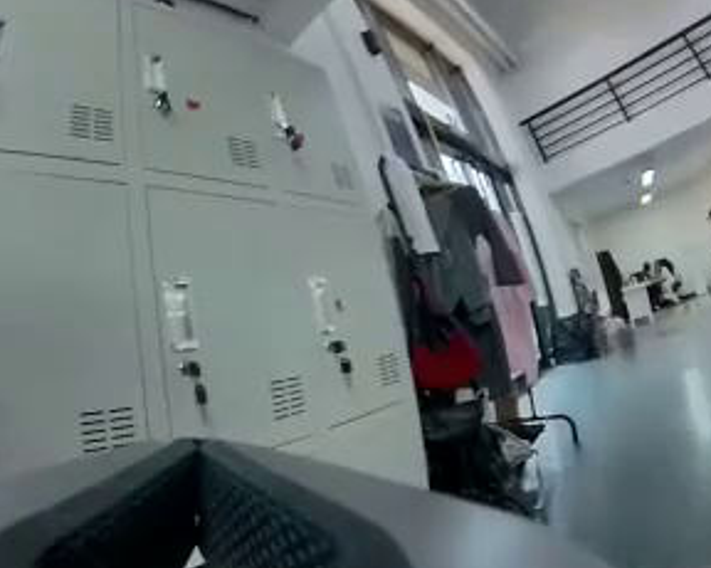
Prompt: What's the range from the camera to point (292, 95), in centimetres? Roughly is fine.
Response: Roughly 82 centimetres.

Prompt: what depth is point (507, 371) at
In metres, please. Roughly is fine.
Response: Close to 1.62 metres.

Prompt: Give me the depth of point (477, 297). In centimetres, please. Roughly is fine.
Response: The depth is 156 centimetres.

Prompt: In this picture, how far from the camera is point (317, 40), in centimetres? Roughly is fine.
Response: Roughly 201 centimetres.

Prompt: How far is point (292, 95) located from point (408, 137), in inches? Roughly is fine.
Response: Best guess: 68 inches.

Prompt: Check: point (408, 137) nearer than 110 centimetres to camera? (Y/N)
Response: N

